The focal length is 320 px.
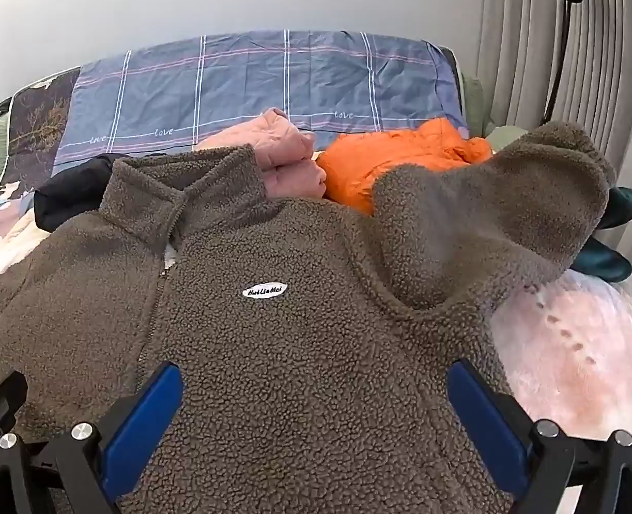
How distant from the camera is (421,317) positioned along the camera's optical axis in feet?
0.766

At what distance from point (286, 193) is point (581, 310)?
0.410m

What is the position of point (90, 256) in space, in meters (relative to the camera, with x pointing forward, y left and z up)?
(0.323, 0.278, 0.003)

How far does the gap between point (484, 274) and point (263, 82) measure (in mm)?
1069

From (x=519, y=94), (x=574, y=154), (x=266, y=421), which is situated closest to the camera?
(x=266, y=421)

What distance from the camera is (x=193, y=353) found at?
23.5 cm

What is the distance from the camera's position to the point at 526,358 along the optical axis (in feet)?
0.754

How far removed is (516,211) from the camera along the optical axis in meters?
0.338

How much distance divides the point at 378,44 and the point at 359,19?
6.20 inches

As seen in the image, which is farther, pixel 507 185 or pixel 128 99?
pixel 128 99

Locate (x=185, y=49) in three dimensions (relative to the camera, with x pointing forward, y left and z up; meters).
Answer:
(0.967, 0.499, 0.800)

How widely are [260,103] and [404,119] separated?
1.744ft

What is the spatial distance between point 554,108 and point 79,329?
1700 millimetres

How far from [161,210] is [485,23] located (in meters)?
1.781

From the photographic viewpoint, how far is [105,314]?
260 millimetres

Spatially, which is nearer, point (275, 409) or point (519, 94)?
point (275, 409)

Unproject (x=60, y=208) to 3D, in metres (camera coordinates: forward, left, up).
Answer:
(0.358, 0.378, 0.077)

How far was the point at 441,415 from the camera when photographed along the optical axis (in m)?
0.182

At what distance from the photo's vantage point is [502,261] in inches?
9.77

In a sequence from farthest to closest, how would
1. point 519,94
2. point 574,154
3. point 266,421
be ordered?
point 519,94
point 574,154
point 266,421

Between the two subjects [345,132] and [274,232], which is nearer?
[274,232]

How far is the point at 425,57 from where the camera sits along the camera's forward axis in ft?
3.688

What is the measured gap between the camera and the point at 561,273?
11.93 inches
